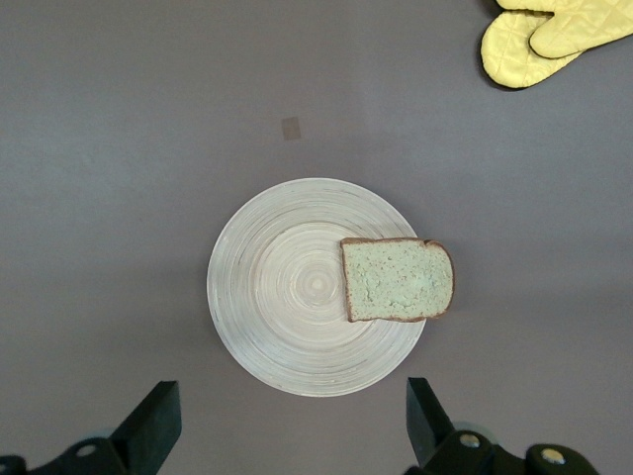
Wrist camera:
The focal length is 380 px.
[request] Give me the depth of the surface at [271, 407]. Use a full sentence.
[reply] The z-distance from the camera to the surface at [271, 407] is 58.2 cm.
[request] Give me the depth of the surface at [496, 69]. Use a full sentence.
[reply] The z-distance from the camera to the surface at [496, 69] is 50.1 cm.
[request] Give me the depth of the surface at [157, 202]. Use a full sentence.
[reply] The z-distance from the camera to the surface at [157, 202] is 54.7 cm.
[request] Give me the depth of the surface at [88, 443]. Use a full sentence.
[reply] The z-distance from the camera to the surface at [88, 443] is 10.5 cm.
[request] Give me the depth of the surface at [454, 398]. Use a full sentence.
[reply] The z-distance from the camera to the surface at [454, 398] is 56.7 cm.
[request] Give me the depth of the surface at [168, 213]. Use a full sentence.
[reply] The z-distance from the camera to the surface at [168, 213] is 54.9 cm.
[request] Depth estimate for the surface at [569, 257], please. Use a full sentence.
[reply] From where the picture was taken, the surface at [569, 257] is about 53.5 cm away.
